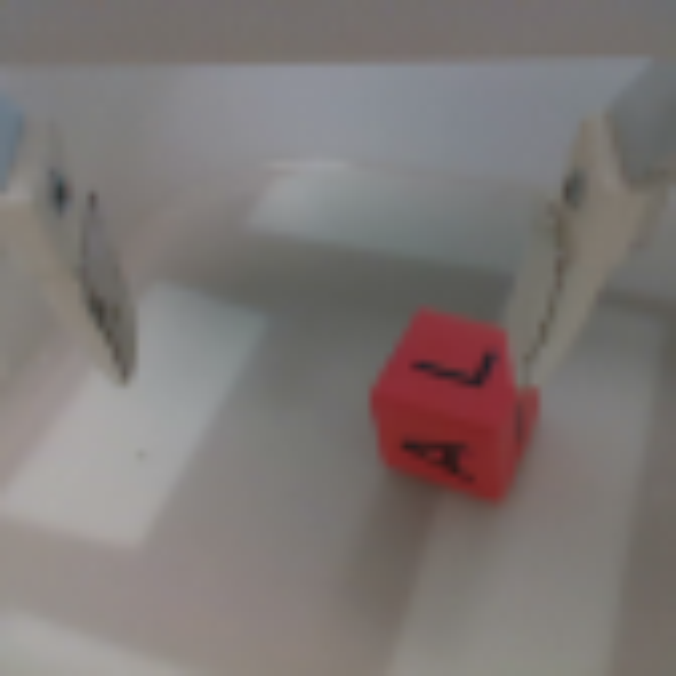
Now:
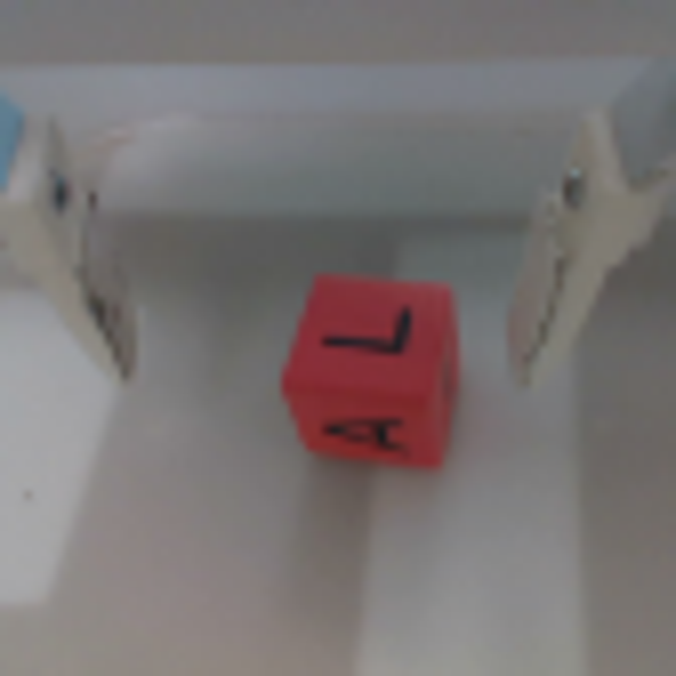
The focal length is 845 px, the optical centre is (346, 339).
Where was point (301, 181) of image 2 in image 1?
[424, 231]
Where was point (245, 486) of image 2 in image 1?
[325, 487]
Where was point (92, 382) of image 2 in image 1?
[211, 376]
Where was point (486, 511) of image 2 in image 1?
[538, 548]
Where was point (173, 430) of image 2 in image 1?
[271, 429]
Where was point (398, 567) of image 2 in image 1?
[448, 582]
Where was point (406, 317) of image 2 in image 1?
[489, 358]
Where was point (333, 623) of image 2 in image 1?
[381, 620]
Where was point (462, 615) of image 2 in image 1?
[499, 636]
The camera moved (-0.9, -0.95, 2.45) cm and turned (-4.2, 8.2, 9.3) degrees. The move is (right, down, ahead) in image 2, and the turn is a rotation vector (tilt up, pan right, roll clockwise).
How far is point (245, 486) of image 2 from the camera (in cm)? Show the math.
In image 1: (325, 487)
Lens distortion: small
Corrected for the turn = (325, 487) rotated by (4.2, -8.2, -9.3) degrees = (223, 437)
Shift in y = 437 - 486 = -49 px
Pixels from centre = 437 - 339 = 98 px
Depth = (focal length × move down - pixels from centre × move ahead) / shift = (845 × (-0.95) - 98 × 2.45) / (-49) = (-802.75 - 240.1) / (-49) = -1042.85 / (-49) = 21.3 cm
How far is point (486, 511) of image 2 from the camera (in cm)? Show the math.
In image 1: (538, 548)
Lens distortion: small
Corrected for the turn = (538, 548) rotated by (4.2, -8.2, -9.3) degrees = (438, 457)
Shift in y = 457 - 511 = -54 px
Pixels from centre = 457 - 339 = 118 px
Depth = (focal length × move down - pixels from centre × move ahead) / shift = (845 × (-0.95) - 118 × 2.45) / (-54) = (-802.75 - 289.1) / (-54) = -1091.85 / (-54) = 20.2 cm
